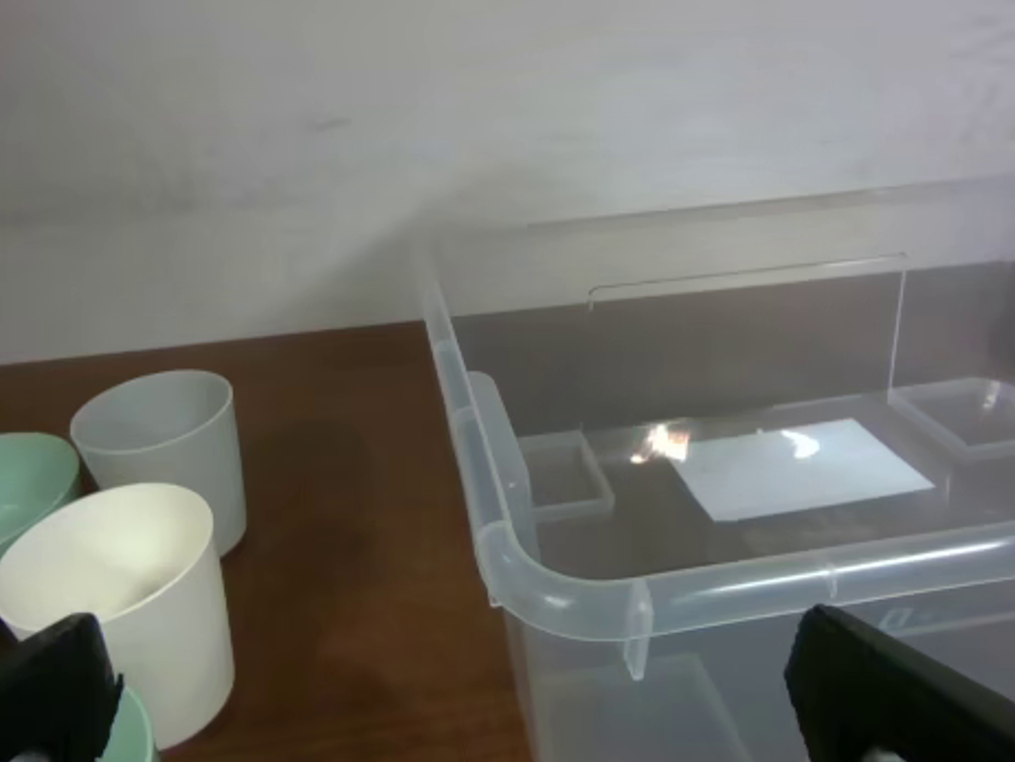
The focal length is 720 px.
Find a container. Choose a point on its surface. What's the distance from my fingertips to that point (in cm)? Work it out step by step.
Where the fingertips would meet: pixel (452, 649), depth ≈ 9.5 cm
Container: pixel (113, 561), depth ≈ 29.2 cm
Forward = object depth - fingertip depth = 29.2 - 9.5 = 19.7 cm
Right of the fingertips ≈ -14.2 cm
Down from the fingertips ≈ 3.4 cm
Straight-line distance = √(forward² + right² + down²) = √(19.7² + (-14.2)² + 3.4²) = 24.5 cm
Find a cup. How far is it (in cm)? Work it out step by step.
Pixel: (185, 446)
Opposite edges: (93, 475), (237, 458)
Apparent size = √((237 - 93)² + (475 - 458)²) = 145 px
Real size ≈ 6.5 cm
Depth = focal length × real size / apparent size = 720 × 6.5 / 145 = 32.3 cm
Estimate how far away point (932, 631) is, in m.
0.19
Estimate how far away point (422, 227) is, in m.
0.58
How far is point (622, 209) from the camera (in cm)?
59.6
